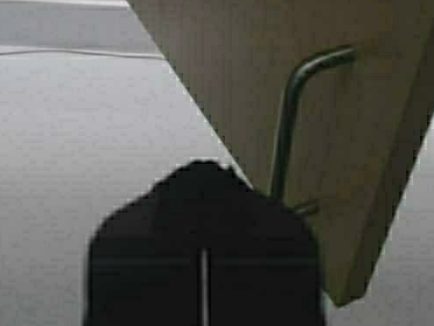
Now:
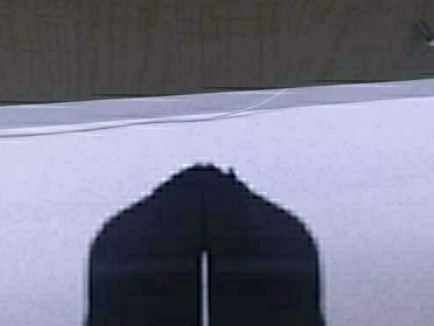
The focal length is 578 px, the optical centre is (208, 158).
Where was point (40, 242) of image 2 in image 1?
[178, 136]
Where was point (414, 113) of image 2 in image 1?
out of view
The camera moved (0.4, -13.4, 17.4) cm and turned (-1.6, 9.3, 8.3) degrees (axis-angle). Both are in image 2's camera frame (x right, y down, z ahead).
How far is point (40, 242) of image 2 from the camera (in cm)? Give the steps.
In image 1: (178, 136)
Lens distortion: small
Corrected for the turn = (178, 136) rotated by (1.6, -9.3, -8.3) degrees = (78, 131)
Shift in y = 131 - 242 = -111 px
Pixels from centre = 131 - 158 = -27 px
Depth = (focal length * move down - pixels from centre * move ahead) / shift = (578 * (-13.4) - (-27) * 17.4) / (-111) = (-7745.2 - (-469.8)) / (-111) = -7275.4 / (-111) = 65.5 cm
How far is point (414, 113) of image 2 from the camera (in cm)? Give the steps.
In image 1: out of view, so can't triangulate
Depth: about 83.8 cm
